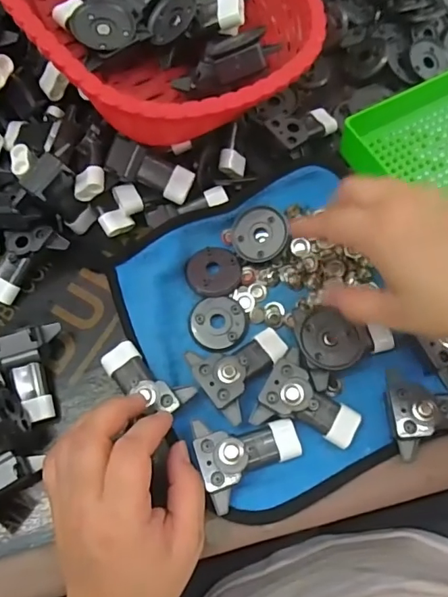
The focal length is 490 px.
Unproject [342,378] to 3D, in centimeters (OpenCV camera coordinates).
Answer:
(8.2, 5.5, 34.0)

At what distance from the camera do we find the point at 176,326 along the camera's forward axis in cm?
35.4

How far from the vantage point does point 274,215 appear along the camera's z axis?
36.8cm

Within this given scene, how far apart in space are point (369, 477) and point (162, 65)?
1.042 ft

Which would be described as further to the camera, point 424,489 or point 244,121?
point 244,121

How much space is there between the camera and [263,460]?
1.014 ft

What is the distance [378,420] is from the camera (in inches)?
12.79

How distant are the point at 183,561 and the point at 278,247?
21.5 centimetres

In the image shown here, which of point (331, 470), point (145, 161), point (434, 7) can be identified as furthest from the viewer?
point (434, 7)

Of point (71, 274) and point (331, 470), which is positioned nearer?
point (331, 470)

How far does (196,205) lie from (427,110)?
7.97 inches

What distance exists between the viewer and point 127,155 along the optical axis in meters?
0.364

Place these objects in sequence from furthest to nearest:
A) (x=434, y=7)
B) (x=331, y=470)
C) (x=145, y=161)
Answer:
(x=434, y=7), (x=145, y=161), (x=331, y=470)

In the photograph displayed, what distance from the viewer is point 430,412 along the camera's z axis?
0.306 meters

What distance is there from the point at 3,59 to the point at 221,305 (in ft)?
0.750

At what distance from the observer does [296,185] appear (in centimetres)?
37.9

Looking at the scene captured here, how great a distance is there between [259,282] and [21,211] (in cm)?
18.0

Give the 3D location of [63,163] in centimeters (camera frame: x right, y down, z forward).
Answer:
(-11.2, -9.4, 34.6)

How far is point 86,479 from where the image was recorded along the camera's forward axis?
255mm

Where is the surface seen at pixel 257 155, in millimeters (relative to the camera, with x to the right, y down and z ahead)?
(27, -116, 402)

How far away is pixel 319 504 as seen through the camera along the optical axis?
1.015 ft

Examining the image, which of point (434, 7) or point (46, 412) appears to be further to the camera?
point (434, 7)

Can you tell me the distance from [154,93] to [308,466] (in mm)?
280
